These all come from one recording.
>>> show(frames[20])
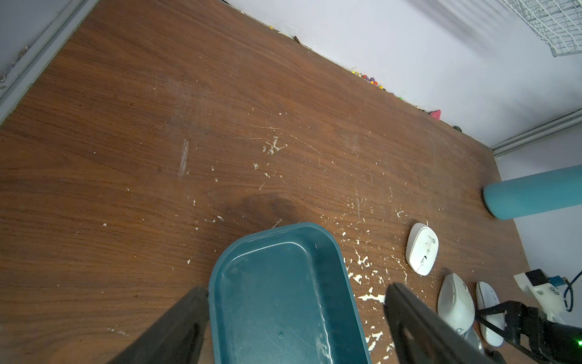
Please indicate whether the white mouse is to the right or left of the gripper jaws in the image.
right
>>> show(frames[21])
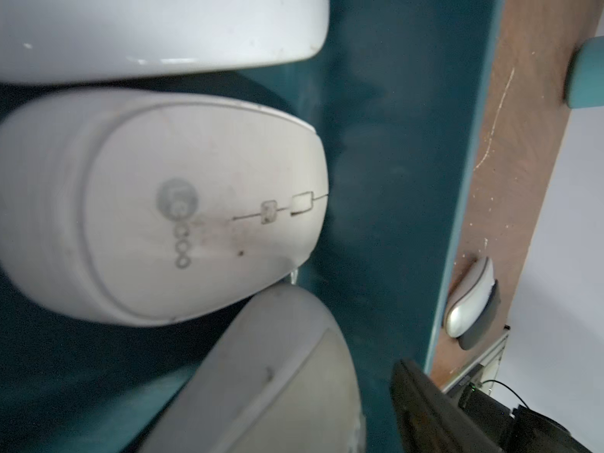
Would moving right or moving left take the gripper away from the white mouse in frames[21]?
right
